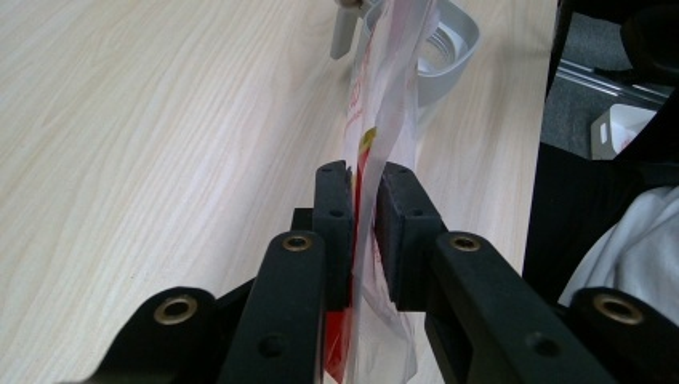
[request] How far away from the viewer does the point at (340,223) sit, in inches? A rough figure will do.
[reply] I'd say 3 in.
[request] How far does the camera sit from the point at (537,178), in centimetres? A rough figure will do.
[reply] About 40 cm from the camera.
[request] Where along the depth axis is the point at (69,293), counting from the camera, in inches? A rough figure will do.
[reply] Around 10 in.
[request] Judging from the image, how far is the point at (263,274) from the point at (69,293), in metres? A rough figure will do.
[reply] Roughly 0.26 m in a straight line.
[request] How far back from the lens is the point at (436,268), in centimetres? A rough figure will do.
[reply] It's 7 cm away.
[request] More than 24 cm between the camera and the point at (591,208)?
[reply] Yes.
